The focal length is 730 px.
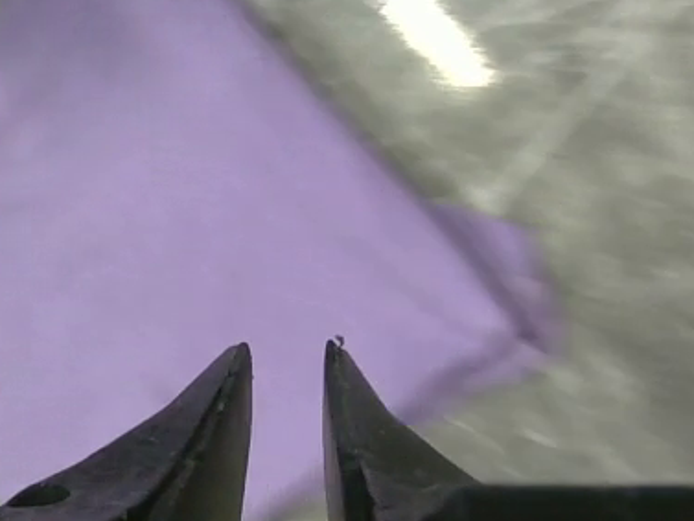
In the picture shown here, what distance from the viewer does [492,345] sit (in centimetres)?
26.7

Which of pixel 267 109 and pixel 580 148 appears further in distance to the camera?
pixel 267 109

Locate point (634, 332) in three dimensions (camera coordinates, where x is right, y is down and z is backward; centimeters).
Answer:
(9.9, 2.5, -25.5)

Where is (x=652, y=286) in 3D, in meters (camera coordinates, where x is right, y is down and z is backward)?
(0.104, 0.009, -0.252)

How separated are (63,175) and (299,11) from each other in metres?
0.12

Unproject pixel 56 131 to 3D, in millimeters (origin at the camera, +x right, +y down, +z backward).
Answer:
(-123, -55, -301)

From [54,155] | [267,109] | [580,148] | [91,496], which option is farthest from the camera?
[54,155]

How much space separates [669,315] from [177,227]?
0.610ft

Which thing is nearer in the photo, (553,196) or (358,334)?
(553,196)

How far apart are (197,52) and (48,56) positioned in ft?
0.23

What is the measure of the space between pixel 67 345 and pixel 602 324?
22.0 cm

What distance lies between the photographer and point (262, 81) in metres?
0.28

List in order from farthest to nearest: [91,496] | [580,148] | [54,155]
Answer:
[54,155]
[580,148]
[91,496]

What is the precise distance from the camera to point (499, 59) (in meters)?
0.26

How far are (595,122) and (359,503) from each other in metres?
0.20

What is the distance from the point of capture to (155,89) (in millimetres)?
287

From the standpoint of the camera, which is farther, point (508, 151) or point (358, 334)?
point (358, 334)

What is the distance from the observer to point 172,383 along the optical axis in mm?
302

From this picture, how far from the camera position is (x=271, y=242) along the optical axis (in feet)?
0.93

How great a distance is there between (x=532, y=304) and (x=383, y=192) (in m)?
0.07

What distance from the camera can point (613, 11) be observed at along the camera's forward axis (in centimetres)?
24.4

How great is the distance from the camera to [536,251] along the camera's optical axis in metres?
0.26

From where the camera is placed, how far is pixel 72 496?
2.91 inches
